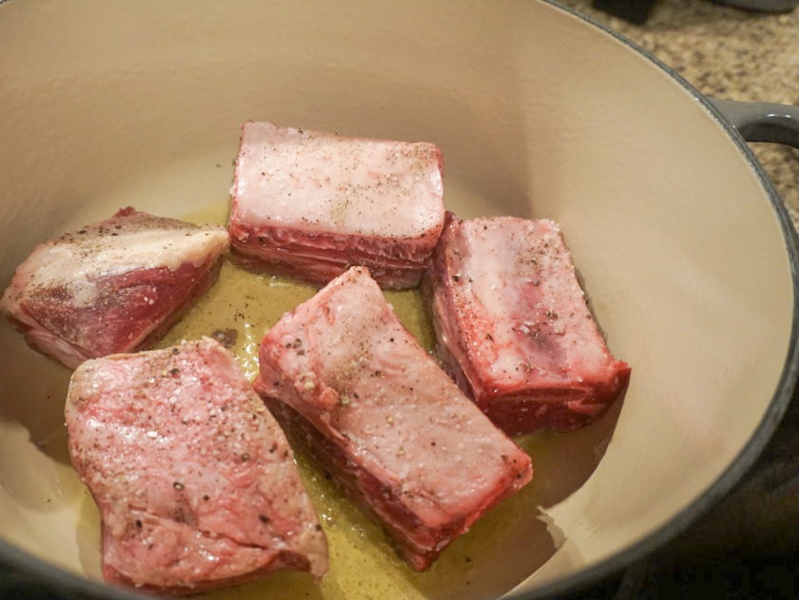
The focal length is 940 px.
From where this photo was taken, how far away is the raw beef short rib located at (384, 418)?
Close to 10.1 inches.
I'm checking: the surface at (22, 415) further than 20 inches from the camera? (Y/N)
N
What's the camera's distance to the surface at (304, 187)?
Roughly 11.8 inches.
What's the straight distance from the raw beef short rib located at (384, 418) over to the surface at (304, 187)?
Close to 3.3 inches.
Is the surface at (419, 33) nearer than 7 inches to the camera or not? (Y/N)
N
